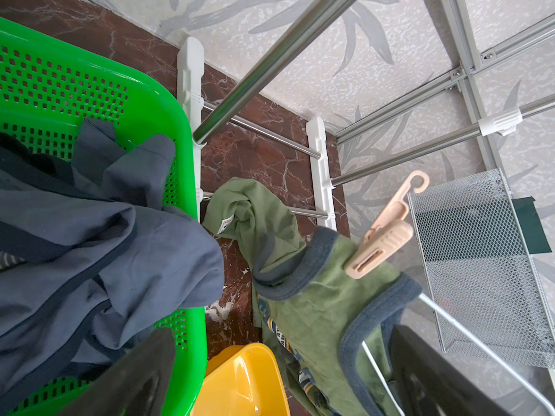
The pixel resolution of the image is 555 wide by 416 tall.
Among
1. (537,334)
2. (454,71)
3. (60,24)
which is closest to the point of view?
(60,24)

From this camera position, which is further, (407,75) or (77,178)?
(407,75)

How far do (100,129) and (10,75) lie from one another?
0.084 meters

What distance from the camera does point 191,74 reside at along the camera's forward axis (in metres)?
0.400

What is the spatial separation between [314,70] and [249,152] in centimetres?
26.0

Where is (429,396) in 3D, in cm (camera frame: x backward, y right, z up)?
(-7.1, 4.6, -5.4)

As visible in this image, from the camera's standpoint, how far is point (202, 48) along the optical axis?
1.399 feet

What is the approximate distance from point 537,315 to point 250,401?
1.853ft

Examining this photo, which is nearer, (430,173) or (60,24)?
(60,24)

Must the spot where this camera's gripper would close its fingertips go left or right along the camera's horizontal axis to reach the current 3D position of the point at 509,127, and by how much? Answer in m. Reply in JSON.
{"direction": "right", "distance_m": 0.376}

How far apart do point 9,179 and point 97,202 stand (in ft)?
0.277

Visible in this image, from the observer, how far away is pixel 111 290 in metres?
0.212

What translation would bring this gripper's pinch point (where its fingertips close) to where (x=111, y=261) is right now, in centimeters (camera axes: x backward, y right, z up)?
(-10.0, -13.9, 0.8)

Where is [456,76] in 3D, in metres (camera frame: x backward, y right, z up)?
(-0.590, 0.461, 0.317)

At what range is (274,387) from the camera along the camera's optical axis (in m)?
0.366

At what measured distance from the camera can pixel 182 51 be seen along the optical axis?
42.0cm

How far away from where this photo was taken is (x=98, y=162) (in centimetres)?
30.2

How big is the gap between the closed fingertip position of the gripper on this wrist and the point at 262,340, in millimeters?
381

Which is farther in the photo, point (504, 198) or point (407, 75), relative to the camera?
point (407, 75)

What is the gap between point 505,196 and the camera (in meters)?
0.462

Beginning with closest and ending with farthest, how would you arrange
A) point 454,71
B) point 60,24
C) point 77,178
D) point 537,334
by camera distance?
point 77,178 < point 60,24 < point 537,334 < point 454,71

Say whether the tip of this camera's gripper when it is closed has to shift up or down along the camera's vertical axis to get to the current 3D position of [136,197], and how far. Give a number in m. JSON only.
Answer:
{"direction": "up", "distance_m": 0.061}

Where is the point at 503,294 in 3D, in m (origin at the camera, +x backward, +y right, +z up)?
(-0.476, 0.470, -0.169)

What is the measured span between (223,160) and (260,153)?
105 millimetres

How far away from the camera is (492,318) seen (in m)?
0.489

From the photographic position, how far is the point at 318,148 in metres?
0.646

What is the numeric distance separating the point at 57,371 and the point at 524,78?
2.969 ft
